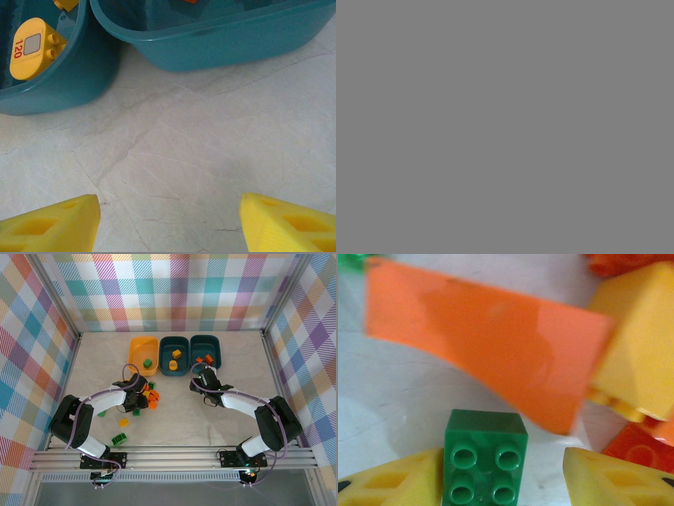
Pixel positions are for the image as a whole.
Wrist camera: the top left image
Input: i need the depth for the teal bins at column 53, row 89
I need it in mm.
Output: Approximately 141 millimeters.
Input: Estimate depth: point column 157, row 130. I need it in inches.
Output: Approximately 6.6 inches.
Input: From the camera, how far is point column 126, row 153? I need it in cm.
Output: Approximately 17.2 centimeters.
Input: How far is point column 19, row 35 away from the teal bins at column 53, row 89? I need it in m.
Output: Approximately 0.100 meters.
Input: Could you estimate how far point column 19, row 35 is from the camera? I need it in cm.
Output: Approximately 19.3 centimeters.
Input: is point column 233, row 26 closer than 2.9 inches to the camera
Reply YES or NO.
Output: NO.
